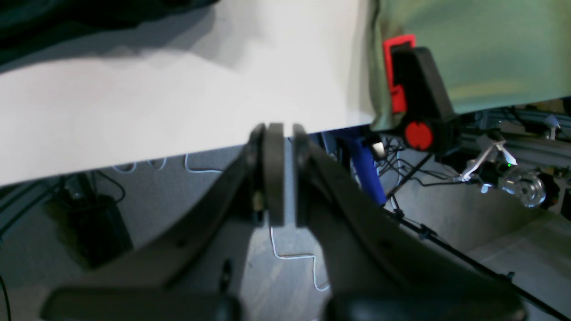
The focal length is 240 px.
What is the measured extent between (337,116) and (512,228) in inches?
117.49

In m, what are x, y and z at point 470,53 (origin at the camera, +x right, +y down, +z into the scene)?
(0.171, -0.100, 0.225)

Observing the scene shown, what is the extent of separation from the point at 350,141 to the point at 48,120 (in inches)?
9.66

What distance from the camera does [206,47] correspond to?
0.144 meters

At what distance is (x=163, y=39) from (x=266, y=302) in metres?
1.288

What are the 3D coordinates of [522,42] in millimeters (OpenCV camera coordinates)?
(250, -126, 254)

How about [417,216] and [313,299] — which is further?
[417,216]

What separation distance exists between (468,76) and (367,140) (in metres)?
0.109

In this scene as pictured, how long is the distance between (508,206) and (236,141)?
2763 millimetres

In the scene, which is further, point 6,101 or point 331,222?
point 6,101

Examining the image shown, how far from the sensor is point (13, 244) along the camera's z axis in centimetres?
68.3

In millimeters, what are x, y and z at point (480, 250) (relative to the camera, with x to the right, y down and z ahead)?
(1721, 795, 2148)

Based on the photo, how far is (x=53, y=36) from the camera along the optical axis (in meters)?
0.109

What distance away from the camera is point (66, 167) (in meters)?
0.130

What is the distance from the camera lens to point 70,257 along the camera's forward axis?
0.748 m

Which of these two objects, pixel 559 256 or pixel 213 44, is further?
pixel 559 256

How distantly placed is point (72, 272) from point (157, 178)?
38.7cm

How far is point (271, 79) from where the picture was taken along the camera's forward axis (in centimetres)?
16.3

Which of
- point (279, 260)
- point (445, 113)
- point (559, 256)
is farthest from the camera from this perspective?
point (559, 256)

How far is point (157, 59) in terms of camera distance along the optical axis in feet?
0.444

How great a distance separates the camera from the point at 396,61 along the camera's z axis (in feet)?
0.606

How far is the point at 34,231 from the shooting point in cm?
69.6

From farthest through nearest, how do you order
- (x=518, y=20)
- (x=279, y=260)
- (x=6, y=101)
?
1. (x=279, y=260)
2. (x=518, y=20)
3. (x=6, y=101)
